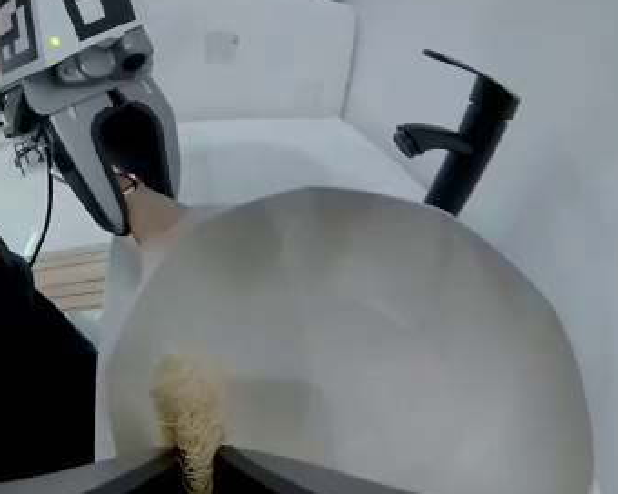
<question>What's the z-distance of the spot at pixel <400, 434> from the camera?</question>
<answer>192 millimeters</answer>
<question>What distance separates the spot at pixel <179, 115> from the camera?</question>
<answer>489 millimeters</answer>
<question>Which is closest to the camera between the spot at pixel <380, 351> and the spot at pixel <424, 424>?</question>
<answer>the spot at pixel <424, 424></answer>
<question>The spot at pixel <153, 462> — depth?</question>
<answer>63 millimeters</answer>
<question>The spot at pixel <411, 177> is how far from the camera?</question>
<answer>460 millimeters</answer>
